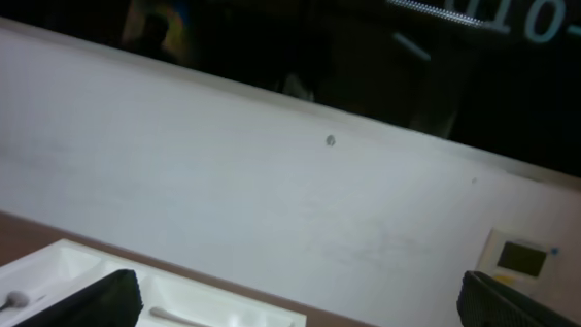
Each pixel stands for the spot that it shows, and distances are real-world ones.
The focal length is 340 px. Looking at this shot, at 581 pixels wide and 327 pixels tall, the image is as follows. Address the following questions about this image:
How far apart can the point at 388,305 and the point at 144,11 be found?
75.3cm

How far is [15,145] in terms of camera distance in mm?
695

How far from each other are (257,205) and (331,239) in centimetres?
16.2

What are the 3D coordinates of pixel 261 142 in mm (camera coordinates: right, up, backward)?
(-57, 40, -652)

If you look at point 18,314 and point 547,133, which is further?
point 547,133

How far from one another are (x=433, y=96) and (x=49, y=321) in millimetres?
659

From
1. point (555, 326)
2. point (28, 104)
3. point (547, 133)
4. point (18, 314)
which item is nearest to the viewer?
point (555, 326)

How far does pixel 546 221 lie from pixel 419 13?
1.492ft

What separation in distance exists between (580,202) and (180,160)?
76.3cm

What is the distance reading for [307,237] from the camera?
2.182 ft

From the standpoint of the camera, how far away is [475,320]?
8.5cm

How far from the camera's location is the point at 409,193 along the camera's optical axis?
0.636 m

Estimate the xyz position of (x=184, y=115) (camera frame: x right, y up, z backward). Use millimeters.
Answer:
(-207, 95, -660)

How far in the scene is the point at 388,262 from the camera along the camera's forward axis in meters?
0.655

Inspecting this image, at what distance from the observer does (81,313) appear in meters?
0.071

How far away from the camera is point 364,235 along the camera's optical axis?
65.4 centimetres

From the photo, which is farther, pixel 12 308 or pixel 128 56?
pixel 128 56

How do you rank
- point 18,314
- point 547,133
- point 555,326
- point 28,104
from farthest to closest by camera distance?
point 28,104 > point 547,133 > point 18,314 > point 555,326

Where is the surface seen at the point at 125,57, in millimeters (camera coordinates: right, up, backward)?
(-325, 208, -658)

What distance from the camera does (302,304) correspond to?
26.62 inches

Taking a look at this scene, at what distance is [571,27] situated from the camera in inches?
23.44

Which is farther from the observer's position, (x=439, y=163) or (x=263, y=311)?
(x=439, y=163)

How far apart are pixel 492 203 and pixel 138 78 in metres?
0.725
